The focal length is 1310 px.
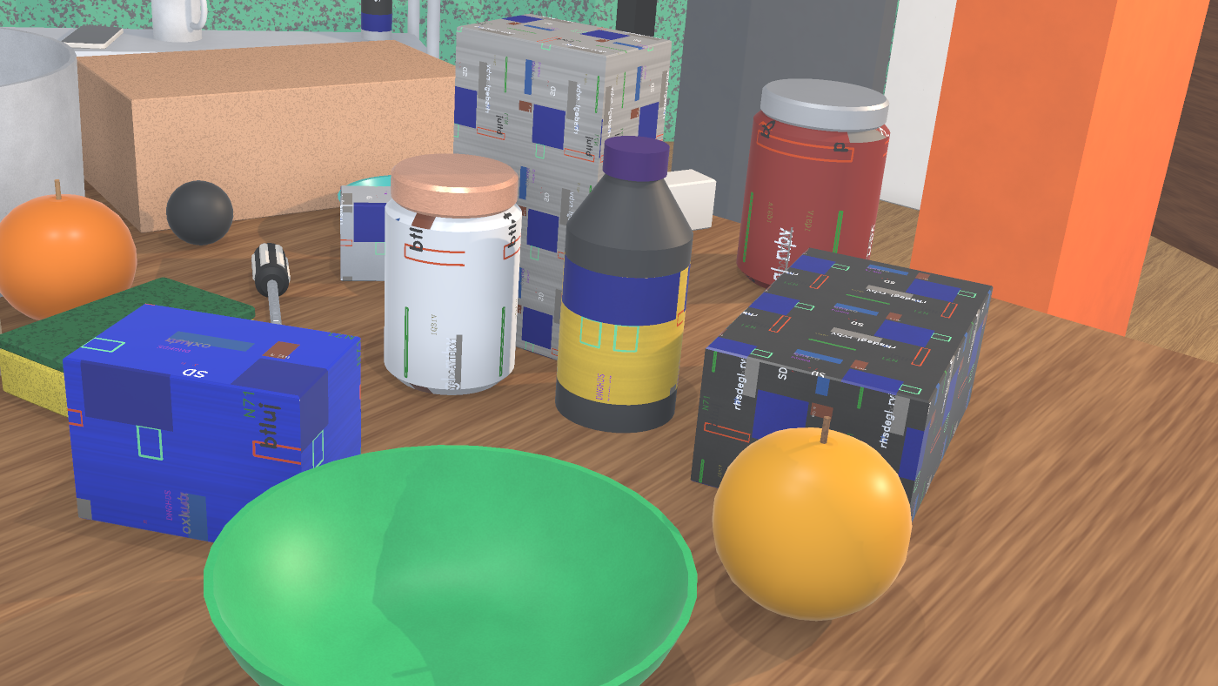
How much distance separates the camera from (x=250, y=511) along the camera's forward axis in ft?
1.491

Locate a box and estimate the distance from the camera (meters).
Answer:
[257, 123], 0.843 meters

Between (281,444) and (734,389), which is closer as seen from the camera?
(281,444)

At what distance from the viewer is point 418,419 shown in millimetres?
623

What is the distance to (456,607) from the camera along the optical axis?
480mm

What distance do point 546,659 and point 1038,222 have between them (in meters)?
1.412

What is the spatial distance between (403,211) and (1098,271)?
1500mm

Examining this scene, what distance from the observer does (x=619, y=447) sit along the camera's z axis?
61.1 cm

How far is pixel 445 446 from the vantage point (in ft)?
1.665

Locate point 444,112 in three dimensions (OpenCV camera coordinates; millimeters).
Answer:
(-116, -162, 921)

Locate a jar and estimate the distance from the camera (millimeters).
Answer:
(812, 174), 773 millimeters

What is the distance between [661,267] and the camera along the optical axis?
0.595m

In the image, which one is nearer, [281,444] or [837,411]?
[281,444]

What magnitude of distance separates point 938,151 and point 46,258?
1351 millimetres

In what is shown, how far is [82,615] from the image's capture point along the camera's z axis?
0.465 meters

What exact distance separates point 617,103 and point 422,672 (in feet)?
1.017

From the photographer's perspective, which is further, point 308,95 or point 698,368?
point 308,95

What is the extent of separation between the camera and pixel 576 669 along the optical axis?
45.0 cm

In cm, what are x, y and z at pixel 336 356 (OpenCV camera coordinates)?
(-10.7, 0.5, 51.3)
